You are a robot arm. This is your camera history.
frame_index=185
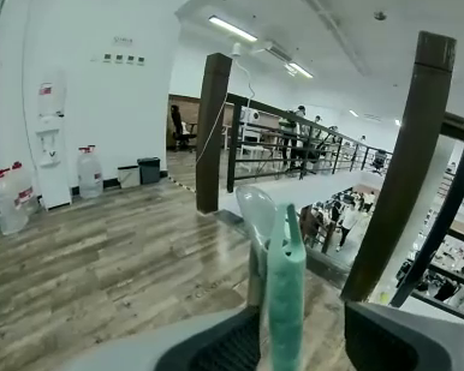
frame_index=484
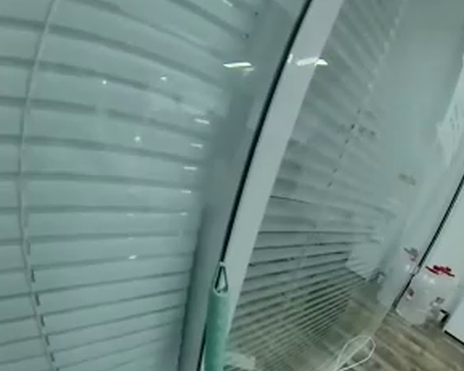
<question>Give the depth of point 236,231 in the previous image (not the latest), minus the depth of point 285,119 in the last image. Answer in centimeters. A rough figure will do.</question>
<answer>120 centimeters</answer>
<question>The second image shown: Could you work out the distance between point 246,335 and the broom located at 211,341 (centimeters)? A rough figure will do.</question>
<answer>15 centimeters</answer>
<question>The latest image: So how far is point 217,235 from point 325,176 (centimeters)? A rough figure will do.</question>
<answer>18 centimeters</answer>
